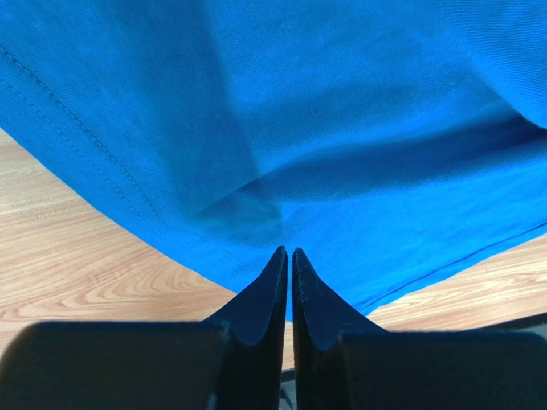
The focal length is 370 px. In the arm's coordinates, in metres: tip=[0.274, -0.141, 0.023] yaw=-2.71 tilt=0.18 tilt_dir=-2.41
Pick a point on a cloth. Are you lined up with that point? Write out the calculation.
Cloth: at (388, 134)
Going straight down, the gripper lands at: (283, 225)
Offset right in the picture ≈ 0.037 m
Offset up in the picture ≈ 0.046 m
Picture right, in the arm's axes = (cos(yaw), sin(yaw)) = (cos(-2.71), sin(-2.71)) = (-0.908, -0.418)
Picture up, in the arm's axes = (-sin(yaw), cos(yaw)) = (0.418, -0.908)
Move = offset right × picture right + offset up × picture up = 0.037 × (-0.908, -0.418) + 0.046 × (0.418, -0.908) = (-0.014, -0.057) m
New position = tip + move = (0.274, -0.141) + (-0.014, -0.057) = (0.260, -0.198) m
Length of the move = √((-0.014)² + (-0.057)²) = 0.059 m
Lined up (within 0.02 m)? 0.059 ≥ 0.02, so no
